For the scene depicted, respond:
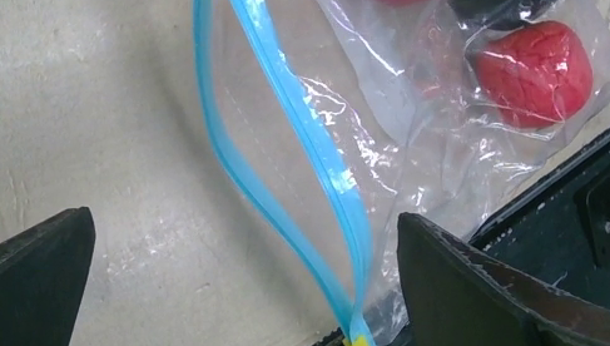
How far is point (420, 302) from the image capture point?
12.9cm

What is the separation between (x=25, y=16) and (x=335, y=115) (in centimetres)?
16.5

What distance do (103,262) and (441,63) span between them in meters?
0.234

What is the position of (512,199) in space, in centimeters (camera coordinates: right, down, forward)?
(15.3, 1.9, 41.2)

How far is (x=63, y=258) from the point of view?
0.123 meters

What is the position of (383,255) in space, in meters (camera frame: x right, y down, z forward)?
(0.047, 0.049, 0.336)

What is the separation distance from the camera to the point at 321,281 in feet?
0.962

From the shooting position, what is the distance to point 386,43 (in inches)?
12.34

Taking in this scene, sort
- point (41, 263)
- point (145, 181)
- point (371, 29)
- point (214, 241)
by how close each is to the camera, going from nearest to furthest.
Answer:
point (41, 263) < point (145, 181) < point (214, 241) < point (371, 29)

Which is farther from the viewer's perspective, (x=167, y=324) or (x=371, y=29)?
(x=371, y=29)

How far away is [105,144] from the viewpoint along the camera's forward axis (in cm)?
23.2

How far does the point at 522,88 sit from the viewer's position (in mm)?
338

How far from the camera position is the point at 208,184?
0.863ft

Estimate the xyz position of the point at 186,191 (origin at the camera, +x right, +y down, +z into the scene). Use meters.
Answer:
(-0.057, 0.008, 0.256)

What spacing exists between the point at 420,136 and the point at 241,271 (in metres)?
0.145

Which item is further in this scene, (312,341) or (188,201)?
(312,341)

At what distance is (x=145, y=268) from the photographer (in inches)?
9.72

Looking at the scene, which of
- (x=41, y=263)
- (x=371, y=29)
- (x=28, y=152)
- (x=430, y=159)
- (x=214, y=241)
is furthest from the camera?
(x=430, y=159)

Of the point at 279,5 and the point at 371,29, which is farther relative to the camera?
the point at 371,29

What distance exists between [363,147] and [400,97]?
0.131 feet

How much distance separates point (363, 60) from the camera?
12.22 inches

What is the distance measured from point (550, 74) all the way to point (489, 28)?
4.6 centimetres

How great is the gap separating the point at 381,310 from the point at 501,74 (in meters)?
0.164
